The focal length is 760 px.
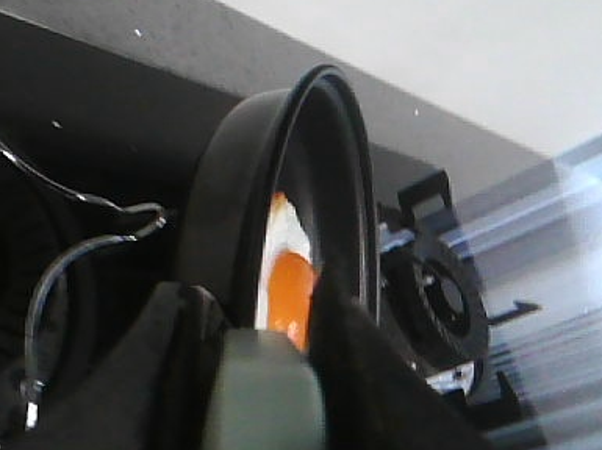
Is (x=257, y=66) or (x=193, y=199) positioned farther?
(x=257, y=66)

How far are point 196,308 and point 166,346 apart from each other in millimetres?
16

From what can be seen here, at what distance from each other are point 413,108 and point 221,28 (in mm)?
319

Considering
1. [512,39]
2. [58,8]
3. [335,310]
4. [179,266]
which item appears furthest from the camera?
[512,39]

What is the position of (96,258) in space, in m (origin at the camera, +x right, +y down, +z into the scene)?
(-0.108, 0.018, 0.400)

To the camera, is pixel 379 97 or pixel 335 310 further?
pixel 379 97

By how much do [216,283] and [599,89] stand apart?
989 millimetres

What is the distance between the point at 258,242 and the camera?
14.1 cm

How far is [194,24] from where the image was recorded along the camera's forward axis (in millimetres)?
607

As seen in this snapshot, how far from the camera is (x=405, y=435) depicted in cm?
8.1

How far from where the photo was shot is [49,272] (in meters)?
0.357

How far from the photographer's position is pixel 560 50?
0.879 m

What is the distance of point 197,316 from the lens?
114mm

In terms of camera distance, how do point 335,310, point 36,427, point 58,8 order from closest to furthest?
point 36,427 < point 335,310 < point 58,8

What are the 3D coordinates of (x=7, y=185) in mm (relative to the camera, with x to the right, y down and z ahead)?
(-140, -19, 359)

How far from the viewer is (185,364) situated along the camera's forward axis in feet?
0.330

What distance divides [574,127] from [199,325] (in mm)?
1105

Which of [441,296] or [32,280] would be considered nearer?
[32,280]

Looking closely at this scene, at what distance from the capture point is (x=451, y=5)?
2.383 feet

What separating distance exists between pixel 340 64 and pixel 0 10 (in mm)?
397

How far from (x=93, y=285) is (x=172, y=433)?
0.317 m

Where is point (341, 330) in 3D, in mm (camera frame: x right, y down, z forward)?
(6, 15, 109)

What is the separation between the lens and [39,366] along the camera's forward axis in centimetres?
34.3
